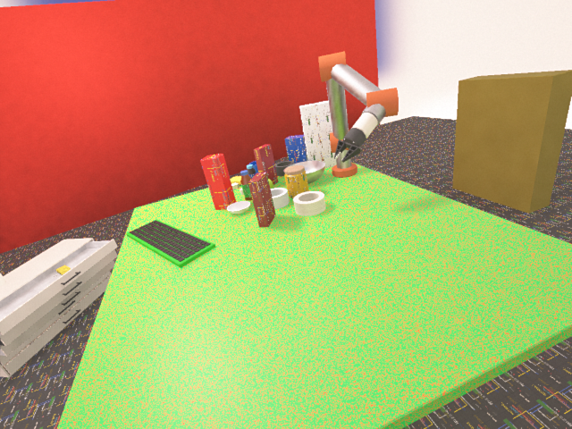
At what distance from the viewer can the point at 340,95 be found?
45.70 inches

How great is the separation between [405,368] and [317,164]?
41.49 inches

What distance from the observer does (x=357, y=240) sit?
85.6 centimetres

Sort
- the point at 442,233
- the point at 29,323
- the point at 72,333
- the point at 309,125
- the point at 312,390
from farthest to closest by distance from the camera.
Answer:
the point at 72,333, the point at 29,323, the point at 309,125, the point at 442,233, the point at 312,390

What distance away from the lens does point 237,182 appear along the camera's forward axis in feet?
4.923

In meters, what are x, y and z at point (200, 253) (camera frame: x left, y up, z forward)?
(0.266, -0.121, 0.936)

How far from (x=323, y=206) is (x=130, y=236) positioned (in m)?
0.740

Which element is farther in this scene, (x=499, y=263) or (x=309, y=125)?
(x=309, y=125)

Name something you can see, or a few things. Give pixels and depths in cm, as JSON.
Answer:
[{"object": "keyboard", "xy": [171, 242], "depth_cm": 102.5}, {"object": "box", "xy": [262, 199], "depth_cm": 99.2}]

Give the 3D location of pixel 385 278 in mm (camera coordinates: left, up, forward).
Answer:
(-229, -147, 692)

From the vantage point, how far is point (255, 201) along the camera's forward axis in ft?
3.288

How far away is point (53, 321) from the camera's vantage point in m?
2.082

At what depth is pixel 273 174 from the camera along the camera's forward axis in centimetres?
141.7

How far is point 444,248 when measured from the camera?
75.1 cm

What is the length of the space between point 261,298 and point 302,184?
0.591 metres

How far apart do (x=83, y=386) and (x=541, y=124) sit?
2.865m

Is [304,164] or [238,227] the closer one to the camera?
[238,227]

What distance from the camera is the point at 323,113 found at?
140.7cm
